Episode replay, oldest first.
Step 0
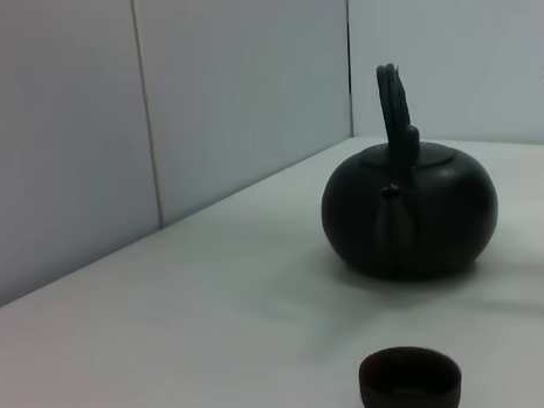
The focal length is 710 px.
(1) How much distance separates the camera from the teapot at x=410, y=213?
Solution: It's about 481 mm away.
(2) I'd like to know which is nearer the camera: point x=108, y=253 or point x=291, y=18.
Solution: The closer one is point x=108, y=253.
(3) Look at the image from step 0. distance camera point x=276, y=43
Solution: 828 mm from the camera.
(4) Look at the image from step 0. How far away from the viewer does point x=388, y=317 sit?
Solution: It's about 482 mm away.
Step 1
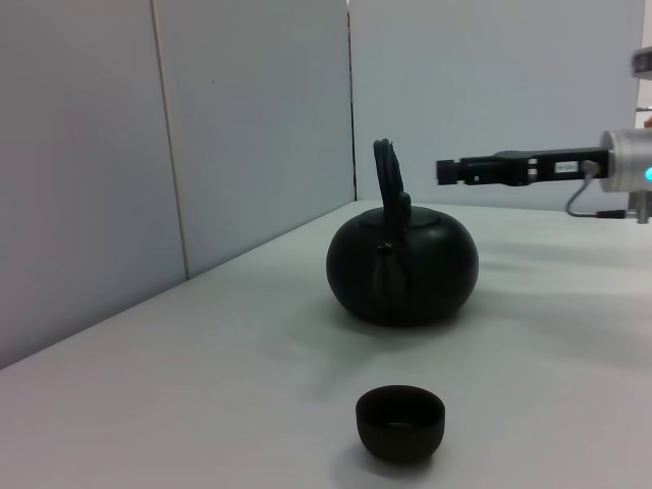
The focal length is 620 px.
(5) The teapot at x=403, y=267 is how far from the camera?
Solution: Somewhere near 485 mm.
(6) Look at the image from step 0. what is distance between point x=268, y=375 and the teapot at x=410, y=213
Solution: roughly 147 mm
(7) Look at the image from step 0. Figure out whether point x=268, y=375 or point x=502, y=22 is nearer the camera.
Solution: Point x=268, y=375 sits closer.
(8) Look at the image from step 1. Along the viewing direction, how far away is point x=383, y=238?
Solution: Around 511 mm.
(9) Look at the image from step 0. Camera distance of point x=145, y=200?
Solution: Its depth is about 681 mm.
